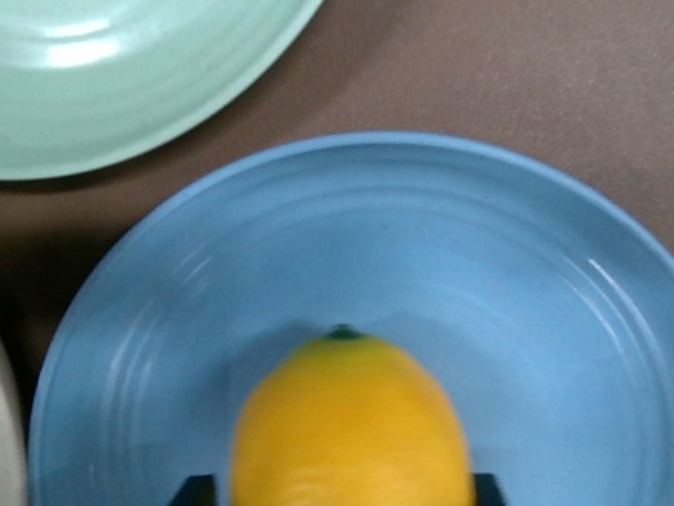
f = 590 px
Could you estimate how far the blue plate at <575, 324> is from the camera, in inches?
6.2 in

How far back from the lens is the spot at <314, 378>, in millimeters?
137 mm

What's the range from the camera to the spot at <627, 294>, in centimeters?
15.6 cm

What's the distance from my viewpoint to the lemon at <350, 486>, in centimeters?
12.0 cm

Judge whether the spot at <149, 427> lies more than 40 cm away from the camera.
no

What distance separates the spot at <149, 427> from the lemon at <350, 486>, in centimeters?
8.0 cm

